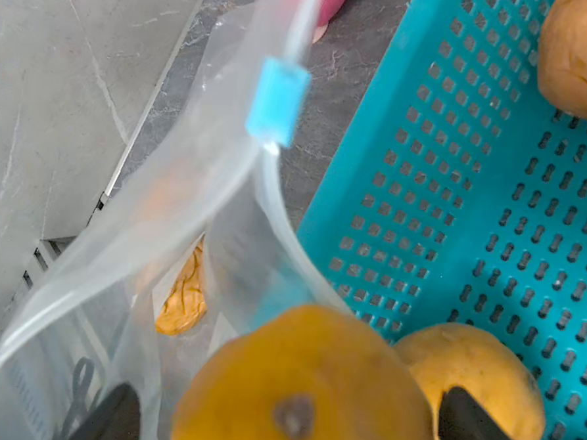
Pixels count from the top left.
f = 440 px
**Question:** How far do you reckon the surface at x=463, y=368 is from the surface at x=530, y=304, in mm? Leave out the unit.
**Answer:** 59

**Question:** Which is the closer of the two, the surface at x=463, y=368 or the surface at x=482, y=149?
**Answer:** surface at x=463, y=368

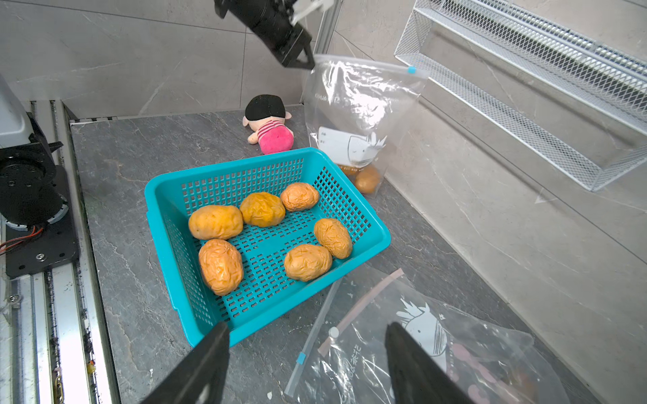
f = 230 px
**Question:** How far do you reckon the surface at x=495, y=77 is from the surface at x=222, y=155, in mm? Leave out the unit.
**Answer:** 632

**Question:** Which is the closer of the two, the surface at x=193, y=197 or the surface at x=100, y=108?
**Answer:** surface at x=193, y=197

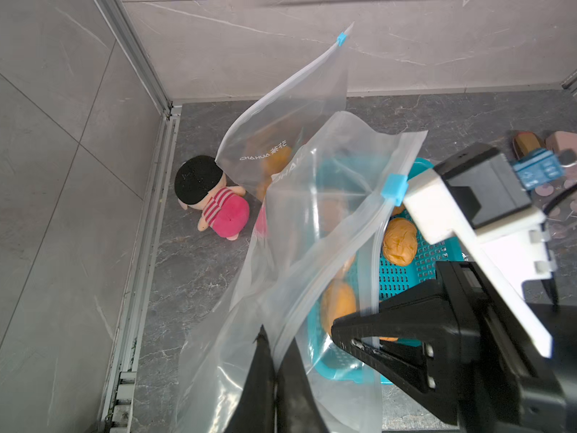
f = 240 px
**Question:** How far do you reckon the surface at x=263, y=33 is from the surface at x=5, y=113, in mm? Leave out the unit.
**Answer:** 491

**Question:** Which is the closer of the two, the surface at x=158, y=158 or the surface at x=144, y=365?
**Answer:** surface at x=144, y=365

